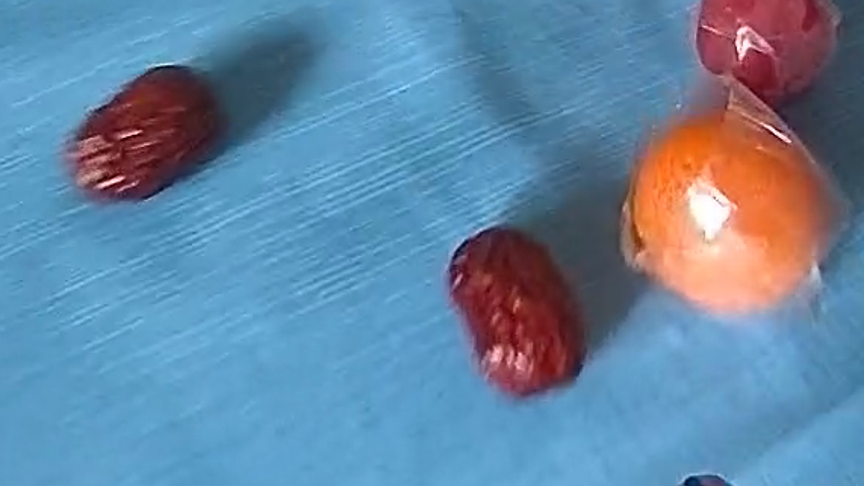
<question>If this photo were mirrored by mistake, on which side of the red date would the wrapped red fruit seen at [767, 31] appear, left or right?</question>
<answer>left</answer>
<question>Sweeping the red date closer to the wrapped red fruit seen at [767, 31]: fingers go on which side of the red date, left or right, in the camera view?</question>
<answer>left</answer>
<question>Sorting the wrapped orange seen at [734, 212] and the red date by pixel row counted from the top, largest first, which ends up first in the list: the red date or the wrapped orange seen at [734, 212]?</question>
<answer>the red date</answer>
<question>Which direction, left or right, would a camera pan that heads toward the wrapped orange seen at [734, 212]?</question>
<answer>right</answer>
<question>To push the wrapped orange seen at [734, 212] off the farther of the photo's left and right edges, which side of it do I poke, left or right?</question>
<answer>right</answer>
